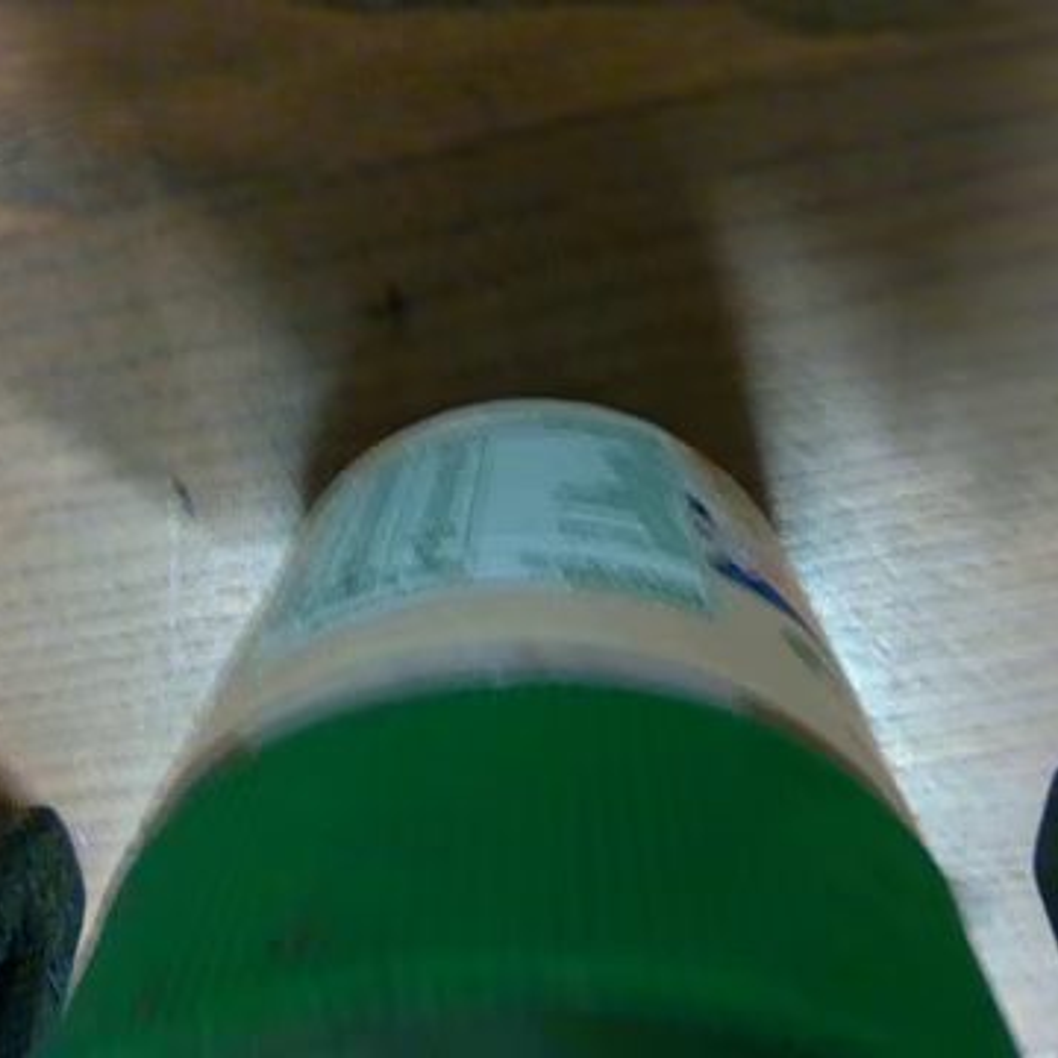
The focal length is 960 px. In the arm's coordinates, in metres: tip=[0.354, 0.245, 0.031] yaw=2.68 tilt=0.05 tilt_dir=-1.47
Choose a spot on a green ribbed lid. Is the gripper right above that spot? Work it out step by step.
Green ribbed lid: pixel (553, 868)
Going straight down, the gripper lands at: (544, 662)
Gap right in the picture ≈ 0.003 m
Gap up in the picture ≈ 0.032 m (measured in the arm's xy plane; from this camera angle, the point appears below the landing spot)
Picture right, in the arm's axes = (cos(yaw), sin(yaw)) = (cos(2.68), sin(2.68)) = (-0.895, 0.445)
Picture up, in the arm's axes = (-sin(yaw), cos(yaw)) = (-0.445, -0.895)
Move = gap right · picture right + gap up · picture up = 0.003 · (-0.895, 0.445) + 0.032 · (-0.445, -0.895) = (-0.017, -0.027) m
Target = tip + move = (0.354, 0.245) + (-0.017, -0.027) = (0.337, 0.218) m
Length of the move = √((-0.017)² + (-0.027)²) = 0.032 m
Lined up (within 0.02 m)? 0.032 ≥ 0.02, so no
